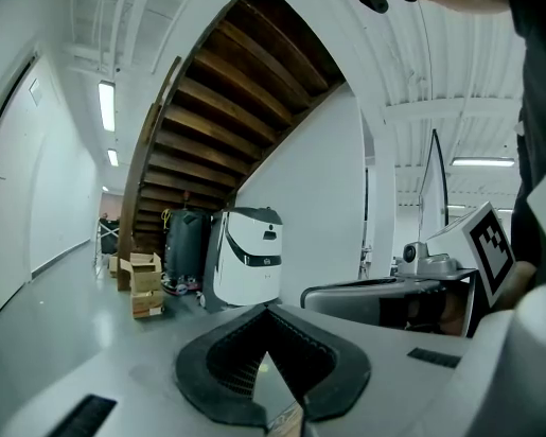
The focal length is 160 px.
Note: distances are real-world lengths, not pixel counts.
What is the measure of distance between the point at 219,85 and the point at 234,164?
91.8 centimetres

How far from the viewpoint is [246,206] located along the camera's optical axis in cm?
215.4

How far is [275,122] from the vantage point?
1660 millimetres

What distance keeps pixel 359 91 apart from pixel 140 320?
2.94 metres

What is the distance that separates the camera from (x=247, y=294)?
122.1 cm

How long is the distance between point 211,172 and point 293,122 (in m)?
1.15

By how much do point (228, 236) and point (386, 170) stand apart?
2.13m

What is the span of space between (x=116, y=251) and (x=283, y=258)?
2.70m

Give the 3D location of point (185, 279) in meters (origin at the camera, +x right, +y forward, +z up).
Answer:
(-1.077, 1.708, -0.743)

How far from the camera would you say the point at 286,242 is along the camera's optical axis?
5.385ft

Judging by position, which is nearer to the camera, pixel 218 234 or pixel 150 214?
pixel 218 234

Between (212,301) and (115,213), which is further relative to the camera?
(115,213)

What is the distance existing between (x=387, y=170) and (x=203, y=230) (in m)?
2.53

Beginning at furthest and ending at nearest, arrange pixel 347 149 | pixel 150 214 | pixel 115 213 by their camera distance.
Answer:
pixel 115 213 → pixel 150 214 → pixel 347 149

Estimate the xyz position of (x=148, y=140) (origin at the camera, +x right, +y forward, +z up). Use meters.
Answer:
(-1.421, 1.469, 0.935)

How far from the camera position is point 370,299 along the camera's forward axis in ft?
0.27

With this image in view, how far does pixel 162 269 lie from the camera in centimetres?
207.8

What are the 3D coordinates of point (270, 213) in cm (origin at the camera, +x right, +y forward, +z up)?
(-1.8, 143.8, 4.4)

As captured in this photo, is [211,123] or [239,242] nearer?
[239,242]

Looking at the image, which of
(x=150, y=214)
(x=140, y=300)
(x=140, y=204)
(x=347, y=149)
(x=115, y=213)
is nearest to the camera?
(x=140, y=300)

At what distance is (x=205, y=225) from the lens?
192.3 cm

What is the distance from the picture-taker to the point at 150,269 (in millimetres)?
1307

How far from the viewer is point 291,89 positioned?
1327 millimetres
